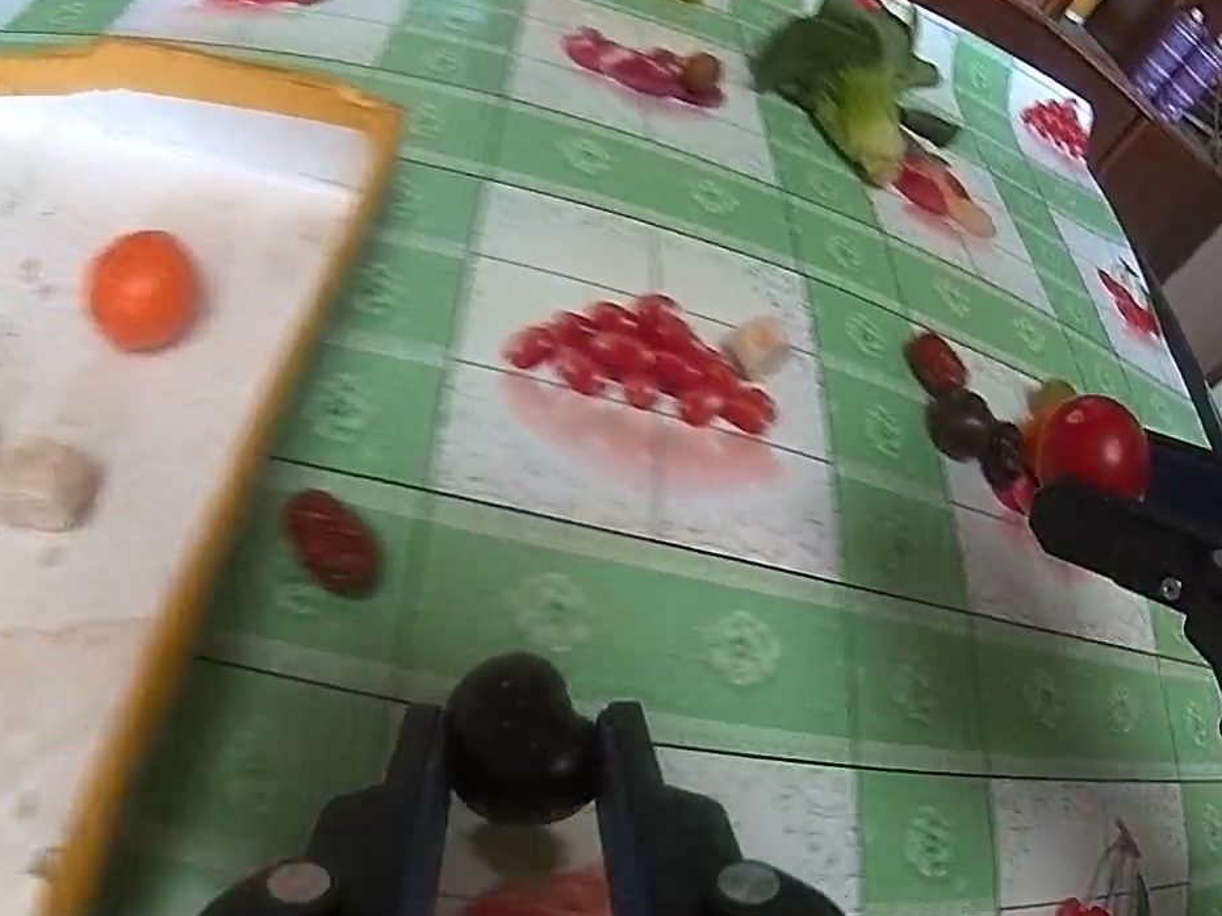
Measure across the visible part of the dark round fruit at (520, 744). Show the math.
True size ≈ 2.6 cm
Endpoints: (513, 652), (527, 823)
Apparent size = √((527 - 513)² + (823 - 652)²) = 172 px
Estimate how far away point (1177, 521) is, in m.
0.121
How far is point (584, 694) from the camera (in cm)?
20.5
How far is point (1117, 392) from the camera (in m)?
0.364
